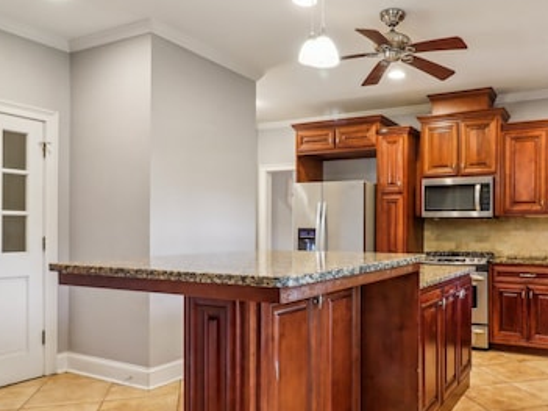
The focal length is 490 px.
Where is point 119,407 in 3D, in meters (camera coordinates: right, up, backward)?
(-0.96, -1.29, -3.20)

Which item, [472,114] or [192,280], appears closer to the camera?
[192,280]

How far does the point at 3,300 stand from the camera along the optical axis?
12.4 ft

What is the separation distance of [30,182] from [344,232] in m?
2.71

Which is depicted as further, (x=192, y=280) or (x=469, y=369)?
(x=469, y=369)

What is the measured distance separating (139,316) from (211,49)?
2.15 metres

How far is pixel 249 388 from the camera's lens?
5.32ft

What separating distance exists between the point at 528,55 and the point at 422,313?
2691 millimetres

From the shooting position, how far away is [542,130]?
4300 millimetres

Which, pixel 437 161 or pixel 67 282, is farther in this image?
pixel 437 161

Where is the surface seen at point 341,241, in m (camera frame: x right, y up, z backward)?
(0.70, -0.37, -4.95)

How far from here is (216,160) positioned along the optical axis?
4.22 meters

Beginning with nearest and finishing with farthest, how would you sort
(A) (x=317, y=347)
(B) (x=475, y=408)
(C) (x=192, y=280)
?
(C) (x=192, y=280) → (A) (x=317, y=347) → (B) (x=475, y=408)

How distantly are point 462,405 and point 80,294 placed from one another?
2973 millimetres

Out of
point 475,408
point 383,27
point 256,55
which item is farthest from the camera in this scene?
point 256,55

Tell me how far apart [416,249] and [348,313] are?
120 inches

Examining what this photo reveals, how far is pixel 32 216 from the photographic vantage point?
3.96 m

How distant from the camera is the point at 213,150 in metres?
4.20

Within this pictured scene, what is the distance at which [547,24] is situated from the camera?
3.27m

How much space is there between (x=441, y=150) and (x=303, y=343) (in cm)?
345

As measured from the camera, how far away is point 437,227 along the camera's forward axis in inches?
203

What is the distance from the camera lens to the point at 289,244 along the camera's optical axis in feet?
22.8

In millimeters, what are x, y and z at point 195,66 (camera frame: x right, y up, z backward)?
(-580, 1080, -4090)
